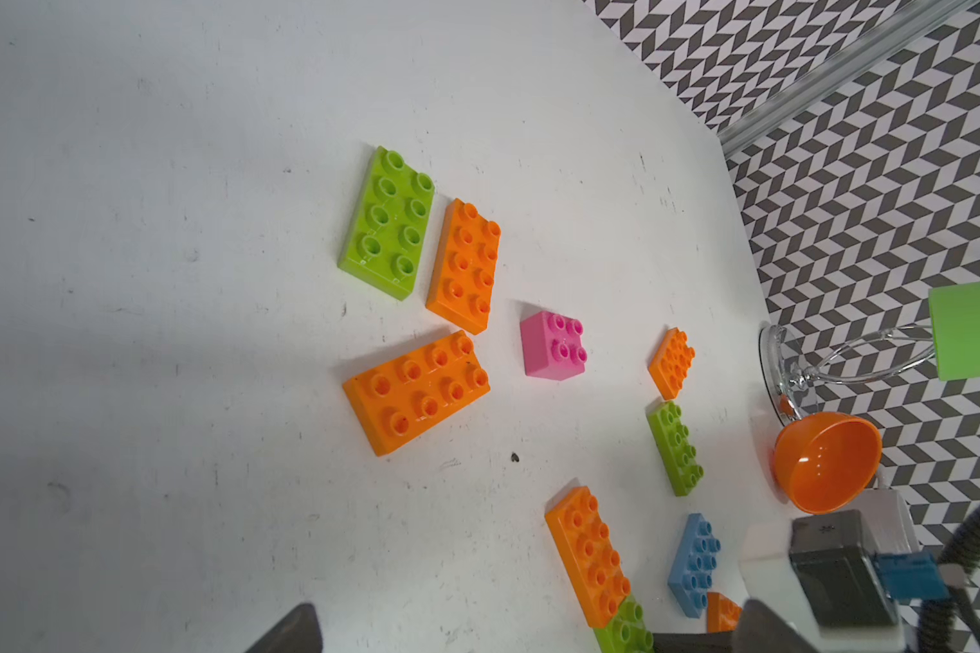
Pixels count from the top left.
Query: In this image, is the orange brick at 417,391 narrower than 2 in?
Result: yes
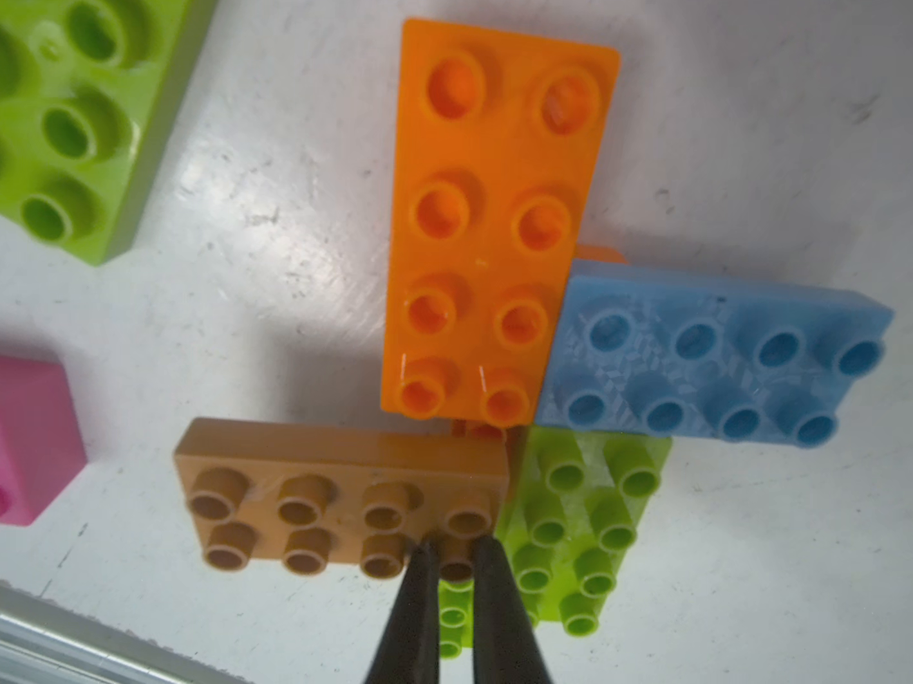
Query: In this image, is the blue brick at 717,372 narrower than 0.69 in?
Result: no
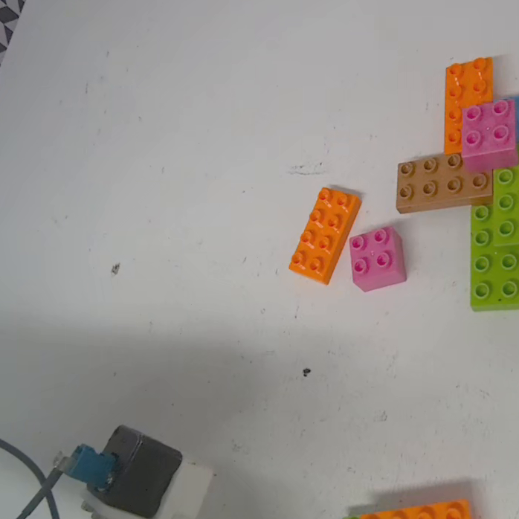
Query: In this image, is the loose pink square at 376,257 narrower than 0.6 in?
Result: no
